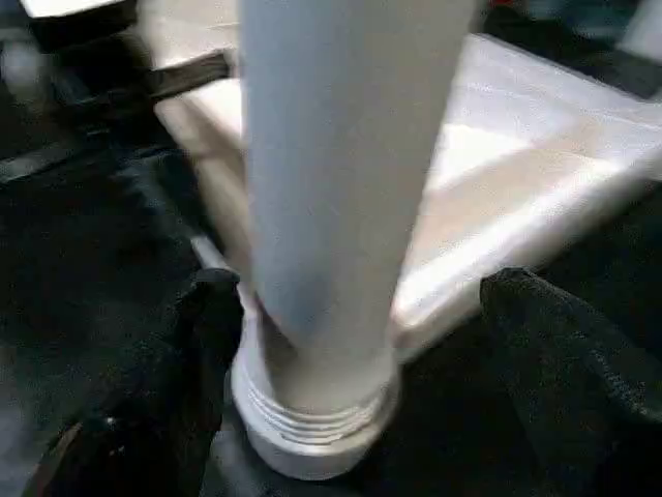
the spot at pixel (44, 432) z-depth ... 0.150 metres
